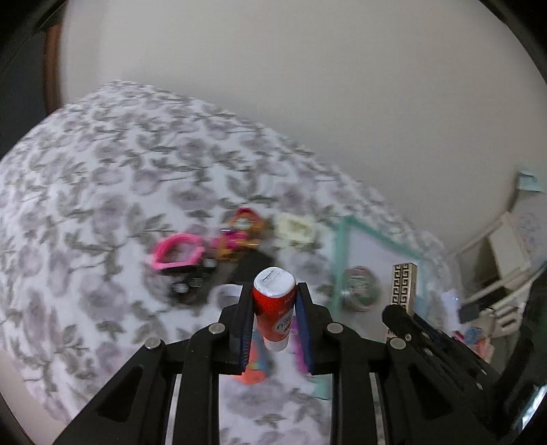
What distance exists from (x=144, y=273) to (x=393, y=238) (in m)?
0.48

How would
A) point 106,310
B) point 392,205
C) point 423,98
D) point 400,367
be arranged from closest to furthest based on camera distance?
point 400,367 → point 106,310 → point 423,98 → point 392,205

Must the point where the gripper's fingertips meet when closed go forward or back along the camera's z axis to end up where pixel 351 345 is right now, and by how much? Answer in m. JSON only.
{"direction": "back", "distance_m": 0.065}

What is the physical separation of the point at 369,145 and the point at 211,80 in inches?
17.44

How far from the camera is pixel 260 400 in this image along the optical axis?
0.19m

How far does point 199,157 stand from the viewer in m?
0.34

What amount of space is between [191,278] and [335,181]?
37.0 cm

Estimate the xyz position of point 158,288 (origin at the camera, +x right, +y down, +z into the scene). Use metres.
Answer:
(-0.134, 0.063, 0.216)

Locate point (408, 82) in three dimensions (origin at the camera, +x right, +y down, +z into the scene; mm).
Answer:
(302, -338, 298)

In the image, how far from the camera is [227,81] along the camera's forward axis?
423 millimetres

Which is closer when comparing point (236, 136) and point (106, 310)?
point (106, 310)

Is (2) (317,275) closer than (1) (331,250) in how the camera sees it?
Yes

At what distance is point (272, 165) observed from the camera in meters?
0.40

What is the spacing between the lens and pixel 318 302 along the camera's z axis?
0.28 metres

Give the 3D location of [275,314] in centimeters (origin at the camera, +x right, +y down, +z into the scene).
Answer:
(0.2, 4.3, 10.8)

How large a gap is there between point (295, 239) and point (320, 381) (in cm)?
19.5

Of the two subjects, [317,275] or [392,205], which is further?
[392,205]

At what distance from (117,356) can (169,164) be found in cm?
29.8

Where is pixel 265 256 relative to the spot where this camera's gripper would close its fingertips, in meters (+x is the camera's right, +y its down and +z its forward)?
(-0.008, -0.009, 0.132)

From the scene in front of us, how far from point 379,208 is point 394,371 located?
0.48 meters

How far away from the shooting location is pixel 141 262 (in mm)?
222

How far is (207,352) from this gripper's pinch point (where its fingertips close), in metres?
0.07

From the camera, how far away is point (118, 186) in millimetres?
256

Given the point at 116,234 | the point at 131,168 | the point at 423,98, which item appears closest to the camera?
the point at 116,234

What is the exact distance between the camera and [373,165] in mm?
475

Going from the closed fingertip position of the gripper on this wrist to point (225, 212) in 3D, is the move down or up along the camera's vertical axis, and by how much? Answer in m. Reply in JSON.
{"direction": "up", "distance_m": 0.069}

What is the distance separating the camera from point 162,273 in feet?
0.72
